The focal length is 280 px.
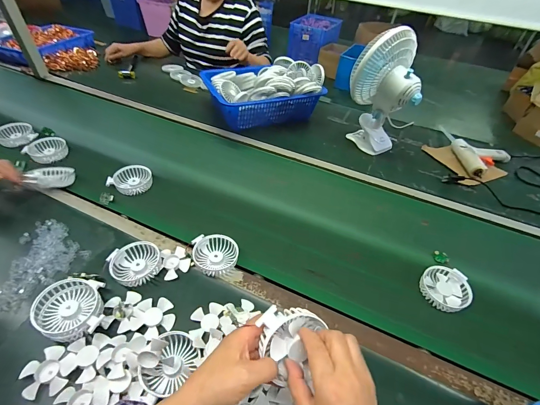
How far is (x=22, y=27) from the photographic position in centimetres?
112.1

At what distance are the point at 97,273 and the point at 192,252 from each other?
18.4 cm

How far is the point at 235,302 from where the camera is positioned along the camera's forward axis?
53.1cm

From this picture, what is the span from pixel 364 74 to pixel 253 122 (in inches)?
14.87

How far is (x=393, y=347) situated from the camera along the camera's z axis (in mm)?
491

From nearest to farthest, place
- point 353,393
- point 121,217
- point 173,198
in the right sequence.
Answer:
point 353,393
point 121,217
point 173,198

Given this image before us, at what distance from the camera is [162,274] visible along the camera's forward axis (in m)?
0.56

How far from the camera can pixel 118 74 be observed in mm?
1295

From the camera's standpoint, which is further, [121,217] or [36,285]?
[121,217]

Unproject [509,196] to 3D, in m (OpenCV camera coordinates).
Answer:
(0.716, -0.019, 0.847)

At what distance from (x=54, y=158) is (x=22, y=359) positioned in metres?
0.58

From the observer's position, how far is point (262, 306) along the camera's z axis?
1.737 ft

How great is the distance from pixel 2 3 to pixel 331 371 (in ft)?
5.09

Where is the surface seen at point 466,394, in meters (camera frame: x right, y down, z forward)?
(0.312, 0.306, 0.447)

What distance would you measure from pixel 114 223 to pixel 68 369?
30.1 centimetres

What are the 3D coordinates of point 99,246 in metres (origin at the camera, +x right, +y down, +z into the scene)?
(-0.362, 0.093, 0.606)

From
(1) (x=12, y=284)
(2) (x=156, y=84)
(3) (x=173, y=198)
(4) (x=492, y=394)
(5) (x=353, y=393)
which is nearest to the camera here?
(5) (x=353, y=393)

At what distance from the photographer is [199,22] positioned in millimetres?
1352

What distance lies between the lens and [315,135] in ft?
3.36

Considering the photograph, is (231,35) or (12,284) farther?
(231,35)

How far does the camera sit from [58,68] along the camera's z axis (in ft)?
4.22

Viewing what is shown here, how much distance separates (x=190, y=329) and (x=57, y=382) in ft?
0.65

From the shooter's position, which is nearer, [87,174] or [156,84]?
[87,174]
